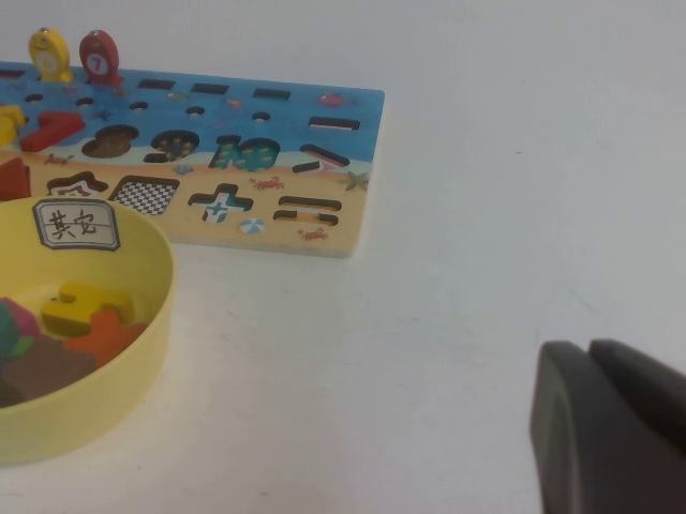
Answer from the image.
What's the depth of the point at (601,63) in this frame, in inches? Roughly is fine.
20 in or so.
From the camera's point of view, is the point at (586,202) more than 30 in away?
Nope.
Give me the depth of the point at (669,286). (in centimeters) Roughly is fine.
Around 31 cm.
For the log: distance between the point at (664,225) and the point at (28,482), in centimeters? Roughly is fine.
Roughly 33 cm.
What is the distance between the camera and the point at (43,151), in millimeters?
About 424 mm from the camera.
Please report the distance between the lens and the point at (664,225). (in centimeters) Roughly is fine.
Approximately 35 cm.
